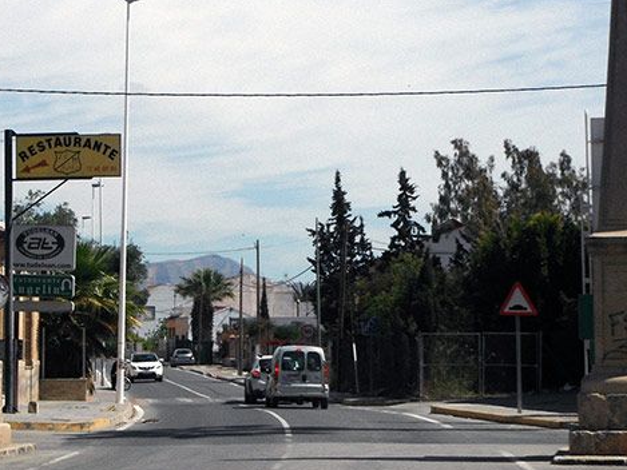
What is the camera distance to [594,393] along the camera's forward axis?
20495 mm

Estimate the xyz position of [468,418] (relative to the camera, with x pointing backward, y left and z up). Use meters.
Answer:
(-35.19, -3.82, -4.53)

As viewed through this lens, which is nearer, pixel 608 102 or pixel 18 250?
pixel 608 102

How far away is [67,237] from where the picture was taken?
34.8 m

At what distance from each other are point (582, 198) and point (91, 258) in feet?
70.3

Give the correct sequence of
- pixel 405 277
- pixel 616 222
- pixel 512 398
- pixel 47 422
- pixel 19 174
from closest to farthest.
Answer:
pixel 616 222, pixel 47 422, pixel 19 174, pixel 512 398, pixel 405 277

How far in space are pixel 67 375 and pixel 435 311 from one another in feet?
44.9

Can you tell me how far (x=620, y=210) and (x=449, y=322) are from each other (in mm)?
33474

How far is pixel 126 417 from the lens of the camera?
118 feet

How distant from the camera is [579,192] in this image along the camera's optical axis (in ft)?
233

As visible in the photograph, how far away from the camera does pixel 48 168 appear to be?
37312mm

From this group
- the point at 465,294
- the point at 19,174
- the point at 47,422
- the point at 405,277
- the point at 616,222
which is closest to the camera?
the point at 616,222

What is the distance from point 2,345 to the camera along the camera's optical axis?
35.9 meters

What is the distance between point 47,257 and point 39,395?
1391 centimetres

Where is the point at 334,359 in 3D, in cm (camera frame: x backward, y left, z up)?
(-6517, -98, -572)

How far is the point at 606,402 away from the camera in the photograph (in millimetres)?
20391

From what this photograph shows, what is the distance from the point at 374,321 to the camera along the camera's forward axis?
59.1 meters

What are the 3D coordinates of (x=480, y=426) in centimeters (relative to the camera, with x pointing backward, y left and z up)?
(-3144, -368, -422)

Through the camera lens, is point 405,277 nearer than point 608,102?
No

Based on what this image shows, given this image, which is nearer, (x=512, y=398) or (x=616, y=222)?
(x=616, y=222)

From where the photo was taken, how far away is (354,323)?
233 ft

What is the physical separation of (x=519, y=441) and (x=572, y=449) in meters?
5.34

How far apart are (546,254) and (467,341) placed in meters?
3.93
